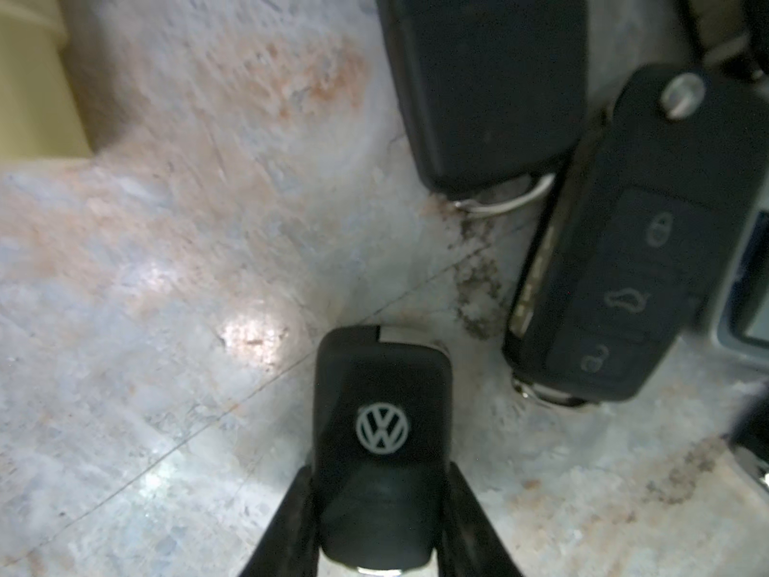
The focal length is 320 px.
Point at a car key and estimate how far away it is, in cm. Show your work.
Position in the image: (645, 217)
Opposite edges: (557, 196), (715, 283)
Apparent size = √((715 − 557)² + (283 − 196)²) = 180 px
Actual size ≈ 3.9 cm
Depth = focal length × actual size ÷ apparent size = 320 × 3.9 ÷ 180 = 6.9 cm
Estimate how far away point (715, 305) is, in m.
0.072
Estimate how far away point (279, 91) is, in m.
0.071
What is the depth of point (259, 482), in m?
0.098
